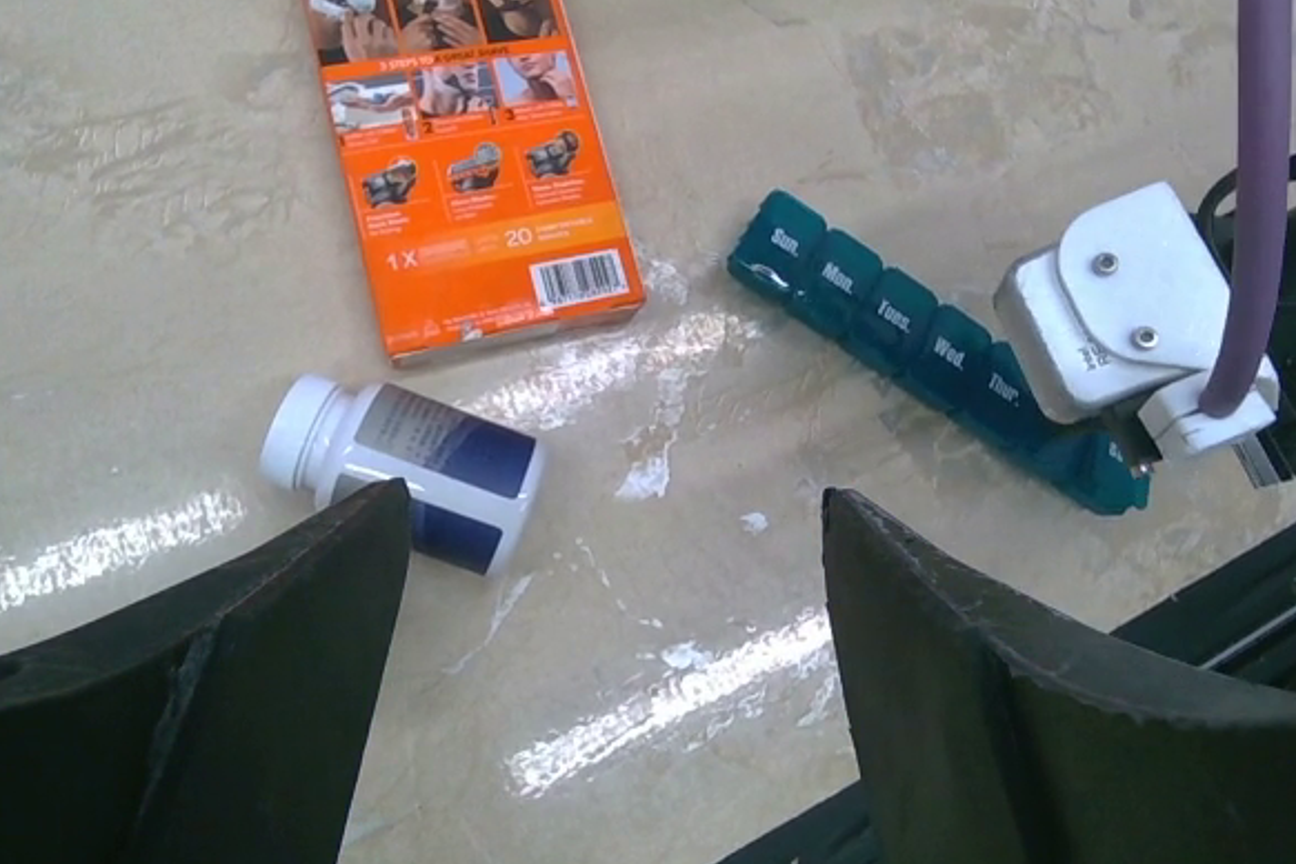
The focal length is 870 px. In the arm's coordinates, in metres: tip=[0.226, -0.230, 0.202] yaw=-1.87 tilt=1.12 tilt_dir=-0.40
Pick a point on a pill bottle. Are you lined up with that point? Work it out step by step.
Pill bottle: pixel (339, 438)
Spot straight below the gripper: (529, 557)
Gap right in the picture ≈ -0.066 m
Gap up in the picture ≈ 0.033 m
Picture right, in the arm's axes = (cos(yaw), sin(yaw)) = (cos(-1.87), sin(-1.87)) = (-0.295, -0.956)
Picture up, in the arm's axes = (-sin(yaw), cos(yaw)) = (0.956, -0.295)
Move = gap right * picture right + gap up * picture up = -0.066 * (-0.295, -0.956) + 0.033 * (0.956, -0.295) = (0.051, 0.053) m
Goal = tip + move = (0.226, -0.230) + (0.051, 0.053) = (0.277, -0.177) m
Length of the move = sqrt(0.051^2 + 0.053^2) = 0.074 m
Lined up (within 0.02 m)? 0.074 >= 0.02, so no
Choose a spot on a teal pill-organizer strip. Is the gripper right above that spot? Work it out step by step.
Teal pill-organizer strip: pixel (803, 265)
Spot straight below the gripper: (529, 557)
Gap right in the picture ≈ 0.103 m
Gap up in the picture ≈ 0.117 m
Picture right, in the arm's axes = (cos(yaw), sin(yaw)) = (cos(-1.87), sin(-1.87)) = (-0.295, -0.956)
Picture up, in the arm's axes = (-sin(yaw), cos(yaw)) = (0.956, -0.295)
Move = gap right * picture right + gap up * picture up = 0.103 * (-0.295, -0.956) + 0.117 * (0.956, -0.295) = (0.081, -0.133) m
Goal = tip + move = (0.226, -0.230) + (0.081, -0.133) = (0.307, -0.363) m
Length of the move = sqrt(0.081^2 + (-0.133)^2) = 0.156 m
Lined up (within 0.02 m)? 0.156 >= 0.02, so no
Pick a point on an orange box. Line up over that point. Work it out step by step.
Orange box: pixel (485, 209)
Spot straight below the gripper: (529, 557)
Gap right in the picture ≈ -0.024 m
Gap up in the picture ≈ 0.126 m
Picture right, in the arm's axes = (cos(yaw), sin(yaw)) = (cos(-1.87), sin(-1.87)) = (-0.295, -0.956)
Picture up, in the arm's axes = (-sin(yaw), cos(yaw)) = (0.956, -0.295)
Move = gap right * picture right + gap up * picture up = -0.024 * (-0.295, -0.956) + 0.126 * (0.956, -0.295) = (0.128, -0.014) m
Goal = tip + move = (0.226, -0.230) + (0.128, -0.014) = (0.354, -0.244) m
Length of the move = sqrt(0.128^2 + (-0.014)^2) = 0.129 m
Lined up to begin with (within 0.02 m)? 0.129 >= 0.02, so no
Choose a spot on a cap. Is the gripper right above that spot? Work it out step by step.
Cap: pixel (303, 409)
Spot straight below the gripper: (529, 557)
Gap right in the picture ≈ -0.078 m
Gap up in the picture ≈ 0.043 m
Picture right, in the arm's axes = (cos(yaw), sin(yaw)) = (cos(-1.87), sin(-1.87)) = (-0.295, -0.956)
Picture up, in the arm's axes = (-sin(yaw), cos(yaw)) = (0.956, -0.295)
Move = gap right * picture right + gap up * picture up = -0.078 * (-0.295, -0.956) + 0.043 * (0.956, -0.295) = (0.064, 0.062) m
Goal = tip + move = (0.226, -0.230) + (0.064, 0.062) = (0.290, -0.168) m
Length of the move = sqrt(0.064^2 + 0.062^2) = 0.089 m
Lined up (within 0.02 m)? 0.089 >= 0.02, so no
